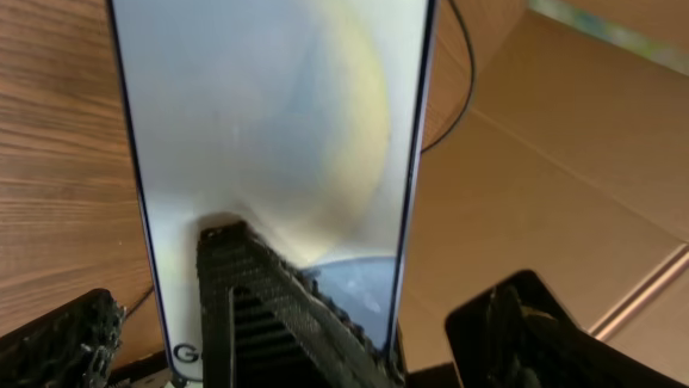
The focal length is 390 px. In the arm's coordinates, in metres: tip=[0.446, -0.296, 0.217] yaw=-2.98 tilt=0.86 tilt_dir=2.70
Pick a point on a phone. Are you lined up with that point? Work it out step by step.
Phone: pixel (274, 47)
Going straight down, the gripper lands at: (253, 255)
Error right in the image ≈ 0.024 m
Error up in the image ≈ 0.045 m
Image right, in the arm's axes = (cos(yaw), sin(yaw)) = (cos(-2.98), sin(-2.98)) = (-0.987, -0.161)
Image up, in the arm's axes = (-sin(yaw), cos(yaw)) = (0.161, -0.987)
Move = error right × image right + error up × image up = 0.024 × (-0.987, -0.161) + 0.045 × (0.161, -0.987) = (-0.016, -0.048) m
New position = tip + move = (0.446, -0.296) + (-0.016, -0.048) = (0.430, -0.344) m
Length of the move = √((-0.016)² + (-0.048)²) = 0.051 m
Lined up (within 0.02 m)? 0.051 ≥ 0.02, so no
